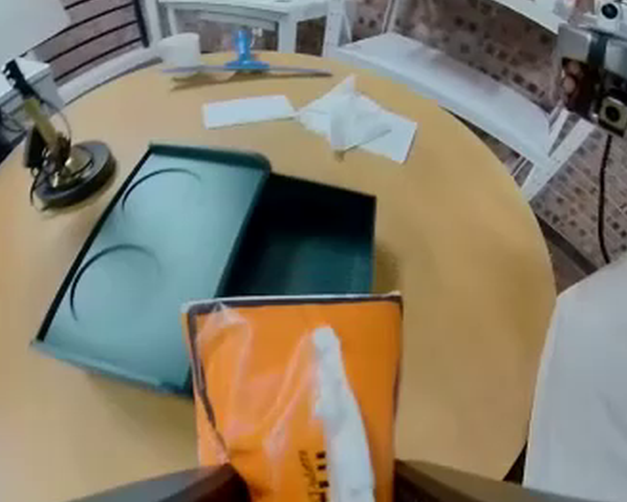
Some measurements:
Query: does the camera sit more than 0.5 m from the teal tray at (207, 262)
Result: no
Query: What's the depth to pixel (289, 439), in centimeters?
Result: 6.5 cm
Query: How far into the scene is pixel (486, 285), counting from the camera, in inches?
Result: 14.7 in
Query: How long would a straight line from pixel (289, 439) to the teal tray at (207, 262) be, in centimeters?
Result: 21.0 cm
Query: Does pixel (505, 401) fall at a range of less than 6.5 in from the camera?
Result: no
